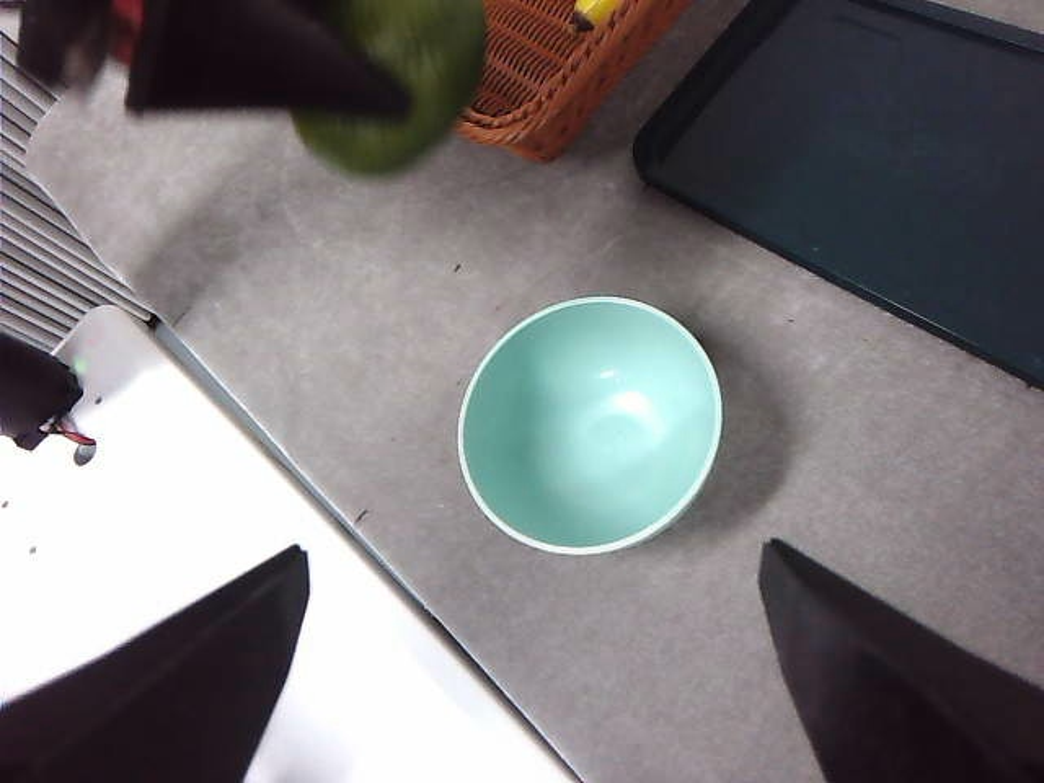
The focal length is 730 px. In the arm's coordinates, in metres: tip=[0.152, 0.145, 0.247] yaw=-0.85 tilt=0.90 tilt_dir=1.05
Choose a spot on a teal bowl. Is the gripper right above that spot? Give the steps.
Teal bowl: at (589, 436)
Going straight down, the gripper lands at: (732, 684)
Gap right in the picture: about -0.056 m
Gap up in the picture: about 0.117 m
Picture right, in the arm's axes = (cos(yaw), sin(yaw)) = (cos(-0.85), sin(-0.85)) = (0.660, -0.751)
Picture up, in the arm's axes = (-sin(yaw), cos(yaw)) = (0.751, 0.660)
Move = gap right * picture right + gap up * picture up = -0.056 * (0.660, -0.751) + 0.117 * (0.751, 0.660) = (0.051, 0.119) m
Goal = tip + move = (0.152, 0.145) + (0.051, 0.119) = (0.203, 0.264) m
Length of the move = sqrt(0.051^2 + 0.119^2) = 0.129 m
Lined up (within 0.02 m)? 0.129 >= 0.02, so no
